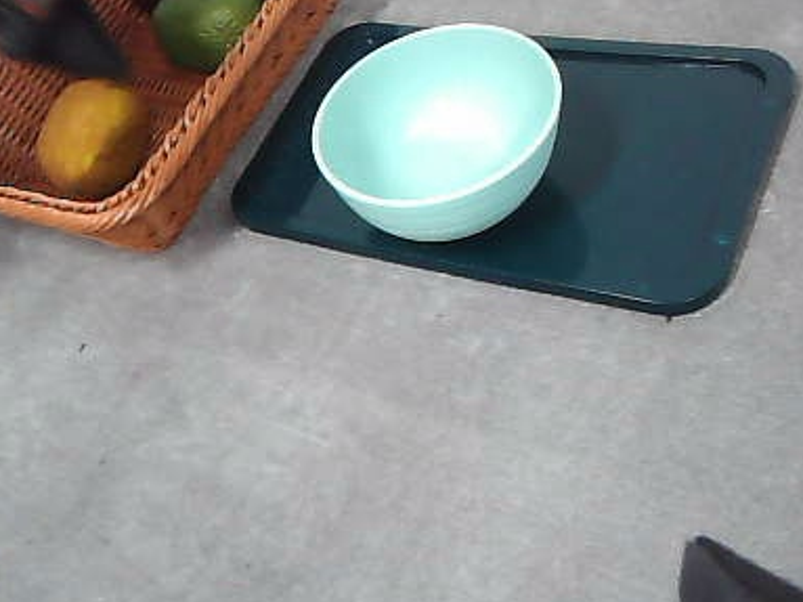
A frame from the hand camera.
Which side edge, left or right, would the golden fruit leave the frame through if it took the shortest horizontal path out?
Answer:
Left
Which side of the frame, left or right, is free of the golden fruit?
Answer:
Right
